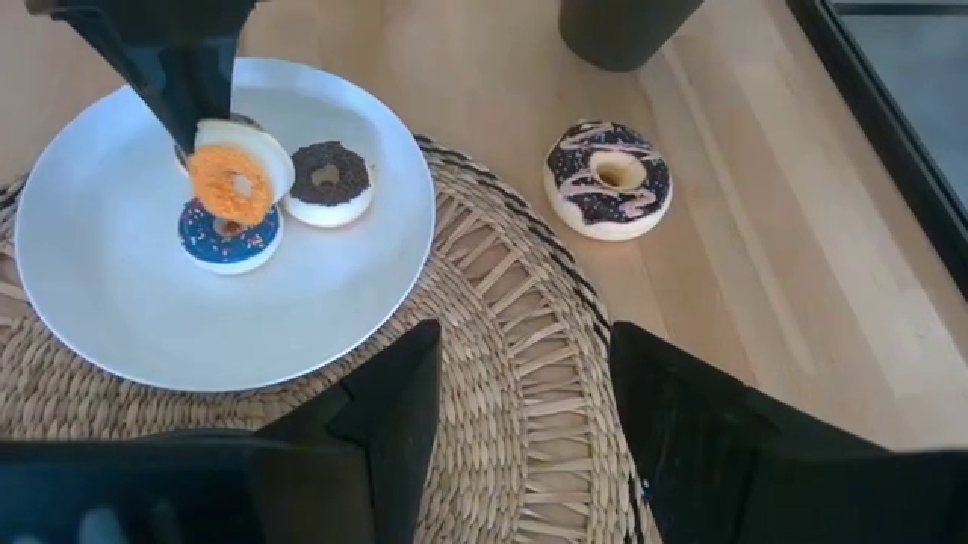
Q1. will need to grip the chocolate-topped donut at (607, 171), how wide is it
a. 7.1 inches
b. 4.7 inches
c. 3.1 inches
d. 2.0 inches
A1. c. 3.1 inches

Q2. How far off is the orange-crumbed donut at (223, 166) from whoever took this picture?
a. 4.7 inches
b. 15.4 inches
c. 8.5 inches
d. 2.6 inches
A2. c. 8.5 inches

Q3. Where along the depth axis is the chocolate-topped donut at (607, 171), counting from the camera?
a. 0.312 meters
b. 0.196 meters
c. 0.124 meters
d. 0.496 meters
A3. a. 0.312 meters

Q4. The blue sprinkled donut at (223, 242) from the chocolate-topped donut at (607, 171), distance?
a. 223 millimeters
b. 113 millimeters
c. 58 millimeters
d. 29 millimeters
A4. a. 223 millimeters

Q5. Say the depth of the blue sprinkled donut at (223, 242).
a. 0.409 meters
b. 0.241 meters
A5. b. 0.241 meters

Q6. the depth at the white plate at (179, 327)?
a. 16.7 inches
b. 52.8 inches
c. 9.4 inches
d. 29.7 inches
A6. c. 9.4 inches

